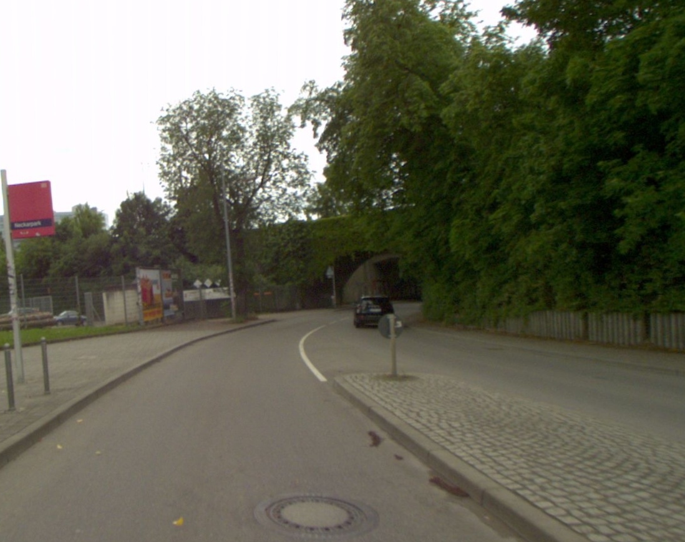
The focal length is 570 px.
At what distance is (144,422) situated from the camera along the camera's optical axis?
7.32 metres

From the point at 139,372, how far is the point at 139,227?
41.6 meters

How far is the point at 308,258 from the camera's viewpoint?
173ft

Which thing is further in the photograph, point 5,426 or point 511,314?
point 511,314

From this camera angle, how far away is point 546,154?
51.6 ft

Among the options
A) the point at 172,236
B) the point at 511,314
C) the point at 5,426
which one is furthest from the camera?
the point at 172,236

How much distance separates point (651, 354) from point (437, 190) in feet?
38.9

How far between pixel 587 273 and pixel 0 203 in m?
14.3

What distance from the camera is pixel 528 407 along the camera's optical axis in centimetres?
887

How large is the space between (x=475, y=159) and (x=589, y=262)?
8823mm

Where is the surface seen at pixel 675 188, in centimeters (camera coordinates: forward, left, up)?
(1338, -595, 149)

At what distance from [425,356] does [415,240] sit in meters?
13.0

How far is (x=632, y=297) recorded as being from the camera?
1602cm

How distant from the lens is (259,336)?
23512 mm

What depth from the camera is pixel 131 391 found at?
985 centimetres

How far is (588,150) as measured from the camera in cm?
1484

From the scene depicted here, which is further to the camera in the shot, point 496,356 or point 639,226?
point 496,356

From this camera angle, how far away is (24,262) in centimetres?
5672

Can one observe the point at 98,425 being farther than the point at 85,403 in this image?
No

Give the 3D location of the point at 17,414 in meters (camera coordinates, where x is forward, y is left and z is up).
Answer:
(7.05, 4.58, -2.03)

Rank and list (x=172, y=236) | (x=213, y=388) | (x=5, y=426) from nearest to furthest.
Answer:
(x=5, y=426)
(x=213, y=388)
(x=172, y=236)

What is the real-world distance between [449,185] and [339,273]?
110 feet

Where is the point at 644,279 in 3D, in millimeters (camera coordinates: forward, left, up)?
(15656, -6438, -281)
